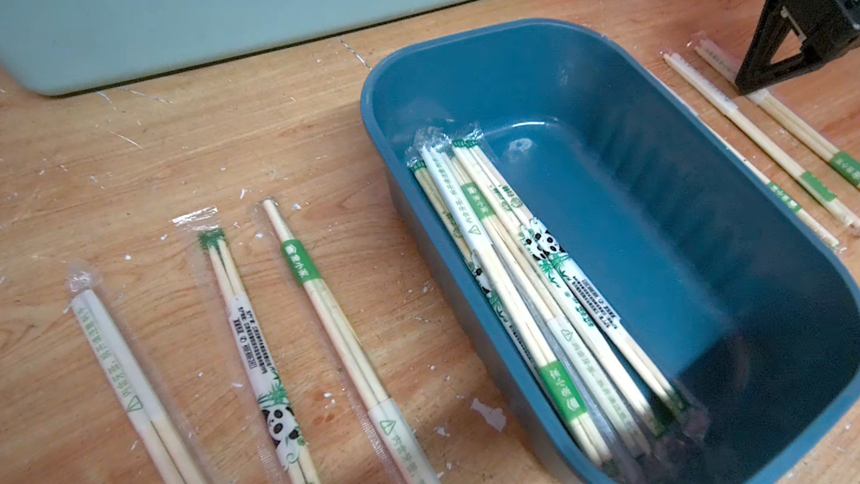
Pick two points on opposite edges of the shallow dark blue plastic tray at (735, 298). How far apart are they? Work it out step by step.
True size ~ 24.2 cm
Opposite edges: (387, 58), (793, 464)
Apparent size = sqrt((793 - 387)**2 + (464 - 58)**2) = 574 px
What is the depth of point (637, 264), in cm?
24.7
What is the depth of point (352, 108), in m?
0.279
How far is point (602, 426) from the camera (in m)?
0.194
